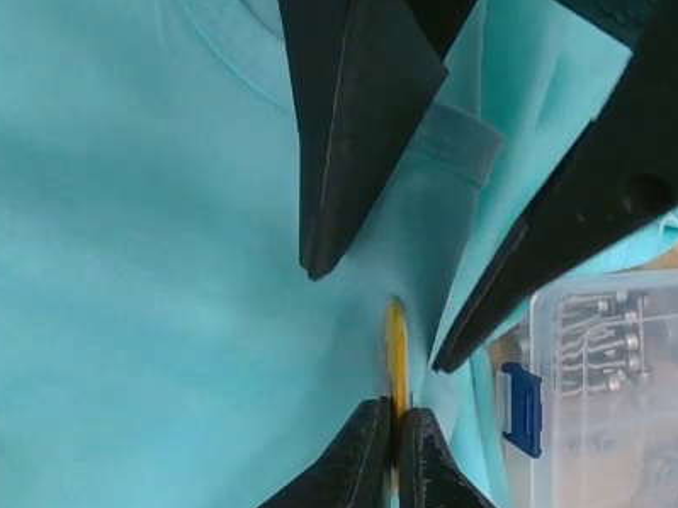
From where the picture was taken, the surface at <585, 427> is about 263mm away.
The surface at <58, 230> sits 212mm from the camera.
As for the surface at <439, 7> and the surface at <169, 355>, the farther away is the surface at <169, 355>.
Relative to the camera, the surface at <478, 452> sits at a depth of 246mm.
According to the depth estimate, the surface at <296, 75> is 128mm from the camera.
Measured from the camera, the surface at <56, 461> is 224mm away.
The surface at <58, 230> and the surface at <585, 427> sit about 190mm from each other.
